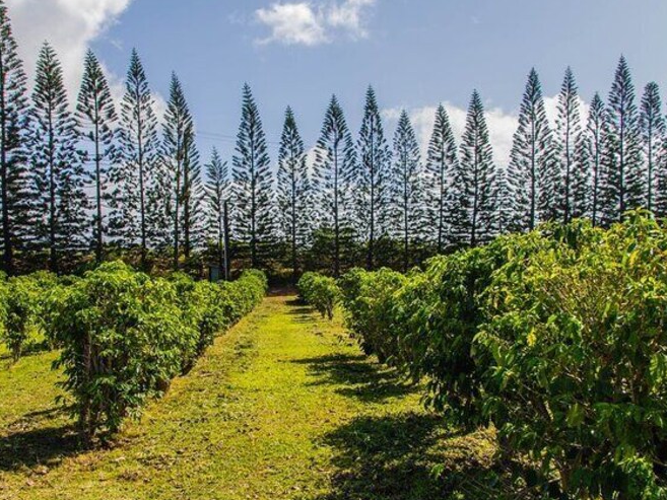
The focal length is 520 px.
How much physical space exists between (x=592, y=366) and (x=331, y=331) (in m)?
14.4

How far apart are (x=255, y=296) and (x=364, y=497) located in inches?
865

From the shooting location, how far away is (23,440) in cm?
588

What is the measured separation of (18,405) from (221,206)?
124ft

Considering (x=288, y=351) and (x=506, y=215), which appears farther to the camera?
(x=506, y=215)

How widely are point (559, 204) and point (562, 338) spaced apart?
45.5 metres

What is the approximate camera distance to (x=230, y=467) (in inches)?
200

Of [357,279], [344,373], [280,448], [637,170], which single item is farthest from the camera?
[637,170]

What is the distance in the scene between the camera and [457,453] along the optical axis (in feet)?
17.5

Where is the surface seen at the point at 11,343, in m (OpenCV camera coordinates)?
(-6.39, 1.86, 9.99)

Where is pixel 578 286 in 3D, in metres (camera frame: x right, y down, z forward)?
(1.25, 0.19, 2.71)

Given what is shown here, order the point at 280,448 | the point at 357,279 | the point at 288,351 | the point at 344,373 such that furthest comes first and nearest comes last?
the point at 357,279 > the point at 288,351 > the point at 344,373 > the point at 280,448

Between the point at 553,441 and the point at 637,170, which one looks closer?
the point at 553,441

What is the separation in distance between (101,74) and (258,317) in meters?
25.4

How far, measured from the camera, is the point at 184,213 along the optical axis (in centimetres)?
4203

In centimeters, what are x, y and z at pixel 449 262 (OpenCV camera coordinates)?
(96, 10, 436)

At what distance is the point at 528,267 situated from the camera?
10.3ft

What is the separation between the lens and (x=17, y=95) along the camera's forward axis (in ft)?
110

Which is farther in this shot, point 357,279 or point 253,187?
point 253,187

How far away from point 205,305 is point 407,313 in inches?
209

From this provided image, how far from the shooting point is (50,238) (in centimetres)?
3534

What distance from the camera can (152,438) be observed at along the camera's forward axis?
238 inches

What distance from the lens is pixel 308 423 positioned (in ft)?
21.3
